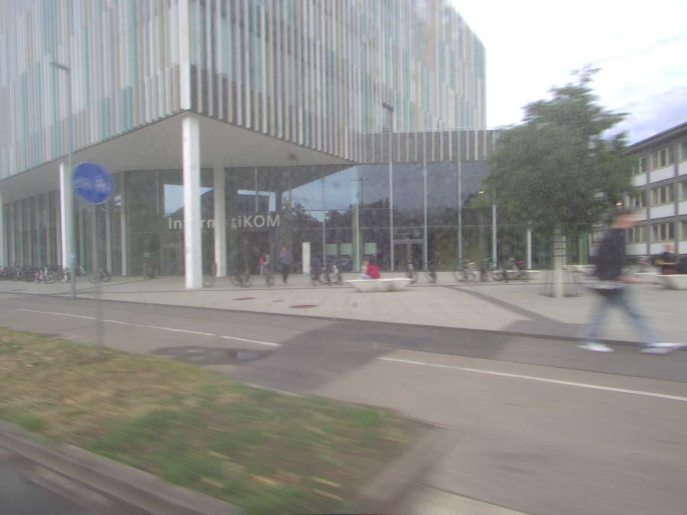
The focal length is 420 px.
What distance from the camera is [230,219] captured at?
32.9 meters

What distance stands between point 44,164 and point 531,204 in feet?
105

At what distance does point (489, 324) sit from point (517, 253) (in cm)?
6637

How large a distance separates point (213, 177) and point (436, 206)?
59.8 feet

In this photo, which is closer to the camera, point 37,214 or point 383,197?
point 383,197

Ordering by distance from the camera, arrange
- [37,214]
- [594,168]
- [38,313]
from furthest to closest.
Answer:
[37,214] > [38,313] > [594,168]

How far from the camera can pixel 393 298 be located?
41.9ft

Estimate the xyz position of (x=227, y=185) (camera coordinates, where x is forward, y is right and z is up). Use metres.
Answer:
(32.87, -9.00, 5.42)

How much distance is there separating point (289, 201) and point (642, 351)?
2745 cm

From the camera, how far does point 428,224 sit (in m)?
31.3

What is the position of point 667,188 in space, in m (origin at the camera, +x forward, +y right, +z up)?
(37.54, 28.62, 5.87)

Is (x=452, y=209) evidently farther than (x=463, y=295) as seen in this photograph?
Yes

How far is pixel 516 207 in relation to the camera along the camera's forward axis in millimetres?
11207

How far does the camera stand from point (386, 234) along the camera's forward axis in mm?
31464

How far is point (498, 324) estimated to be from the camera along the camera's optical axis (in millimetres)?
8114

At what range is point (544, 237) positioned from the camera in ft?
39.0

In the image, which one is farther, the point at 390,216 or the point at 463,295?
the point at 390,216

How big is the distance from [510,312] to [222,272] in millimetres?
24365

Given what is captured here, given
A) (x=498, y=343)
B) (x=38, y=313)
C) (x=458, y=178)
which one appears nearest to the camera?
(x=498, y=343)

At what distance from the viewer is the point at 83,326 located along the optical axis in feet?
32.1

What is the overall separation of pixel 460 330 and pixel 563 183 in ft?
17.8

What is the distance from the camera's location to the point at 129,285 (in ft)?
81.1

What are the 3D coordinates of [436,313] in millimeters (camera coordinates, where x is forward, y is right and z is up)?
(9619, 2114, -1242)
